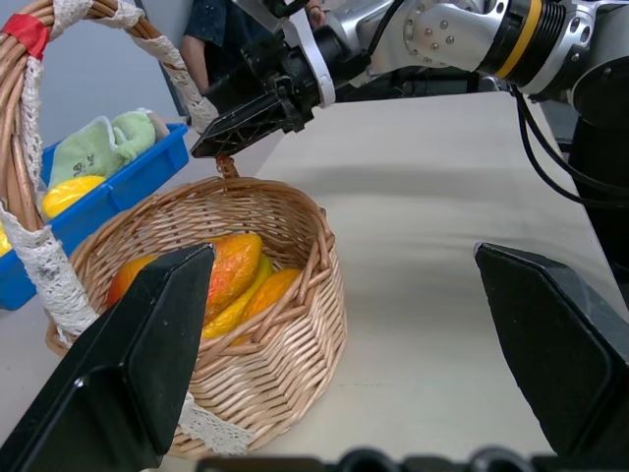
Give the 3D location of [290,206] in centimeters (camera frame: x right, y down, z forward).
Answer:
(-2.0, -2.7, 32.5)

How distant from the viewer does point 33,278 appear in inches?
6.39

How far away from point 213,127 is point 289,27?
8.9 centimetres

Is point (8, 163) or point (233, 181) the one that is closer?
point (8, 163)

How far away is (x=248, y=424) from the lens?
250 millimetres

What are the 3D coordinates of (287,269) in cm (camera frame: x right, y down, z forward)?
(-2.2, 2.6, 32.1)

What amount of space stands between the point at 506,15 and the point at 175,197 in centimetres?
29.7

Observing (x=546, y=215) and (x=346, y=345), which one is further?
(x=546, y=215)

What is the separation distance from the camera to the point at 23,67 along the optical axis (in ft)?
0.498

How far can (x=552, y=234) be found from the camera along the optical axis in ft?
1.200

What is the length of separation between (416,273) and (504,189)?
16.6 centimetres

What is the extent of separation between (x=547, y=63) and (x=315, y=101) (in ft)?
0.535

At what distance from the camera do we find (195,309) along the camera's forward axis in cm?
8.8

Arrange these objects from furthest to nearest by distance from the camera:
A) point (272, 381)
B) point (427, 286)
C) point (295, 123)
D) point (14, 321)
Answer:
point (14, 321)
point (427, 286)
point (295, 123)
point (272, 381)

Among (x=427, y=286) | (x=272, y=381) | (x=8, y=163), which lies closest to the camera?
(x=8, y=163)

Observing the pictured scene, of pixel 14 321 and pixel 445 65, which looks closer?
pixel 445 65

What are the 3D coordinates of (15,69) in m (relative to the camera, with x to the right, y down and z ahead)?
(-0.118, -0.067, 0.150)

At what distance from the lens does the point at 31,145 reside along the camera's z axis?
0.503 feet

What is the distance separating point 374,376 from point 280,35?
25.9cm

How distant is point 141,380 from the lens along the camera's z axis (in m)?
0.062

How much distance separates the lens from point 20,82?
150mm

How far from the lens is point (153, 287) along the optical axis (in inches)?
2.86

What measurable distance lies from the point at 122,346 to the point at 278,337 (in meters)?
0.171
